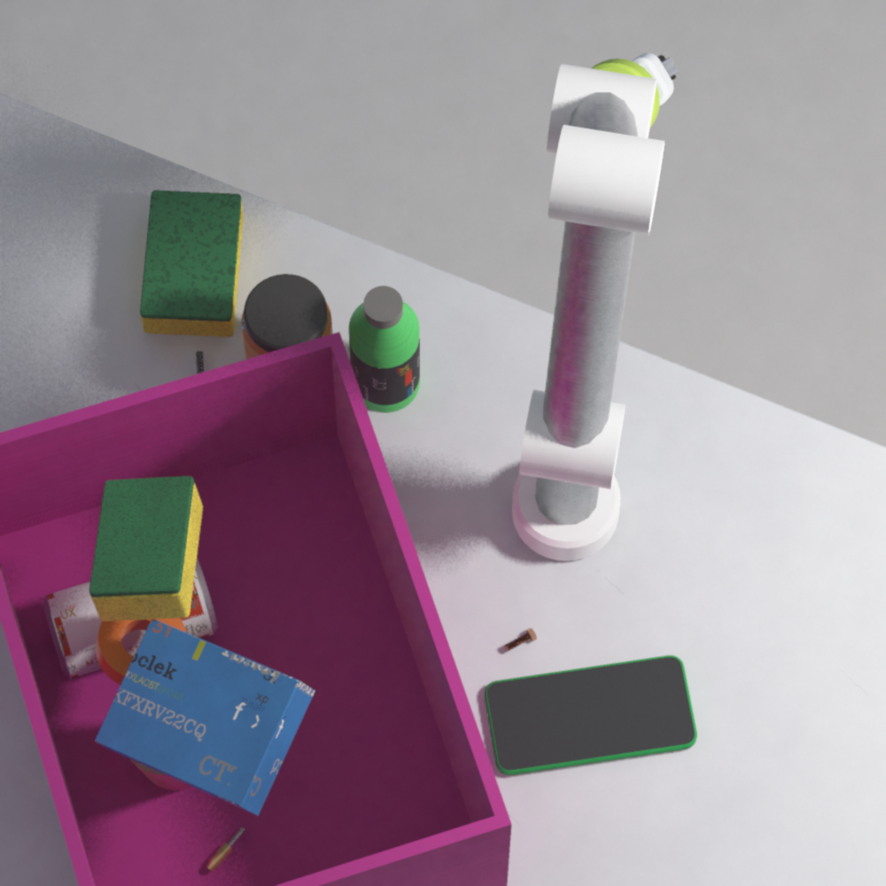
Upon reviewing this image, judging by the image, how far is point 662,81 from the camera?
2.458m

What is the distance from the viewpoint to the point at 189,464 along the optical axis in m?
2.560

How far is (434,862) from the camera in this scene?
2328mm

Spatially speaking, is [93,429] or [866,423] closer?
[93,429]

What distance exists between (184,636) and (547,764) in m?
0.306

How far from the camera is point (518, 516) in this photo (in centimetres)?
254.2

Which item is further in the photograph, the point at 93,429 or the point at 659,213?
the point at 659,213

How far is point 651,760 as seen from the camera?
2.499m

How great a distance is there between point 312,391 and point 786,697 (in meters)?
0.432

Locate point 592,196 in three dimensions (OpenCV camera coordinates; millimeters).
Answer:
(100, -165, 2198)

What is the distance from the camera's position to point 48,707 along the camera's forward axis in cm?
251.2

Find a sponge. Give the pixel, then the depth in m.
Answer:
[191,263], 2.622 m

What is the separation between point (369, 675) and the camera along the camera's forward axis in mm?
2522

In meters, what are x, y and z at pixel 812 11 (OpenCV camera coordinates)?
(0.401, -0.469, 3.571)

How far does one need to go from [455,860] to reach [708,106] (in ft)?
4.529

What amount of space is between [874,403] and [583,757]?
0.999 m

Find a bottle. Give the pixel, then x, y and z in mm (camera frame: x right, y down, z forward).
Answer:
(385, 350), at (-44, -71, 2512)

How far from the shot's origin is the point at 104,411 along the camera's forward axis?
2.426 meters

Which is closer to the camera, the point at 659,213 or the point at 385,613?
the point at 385,613
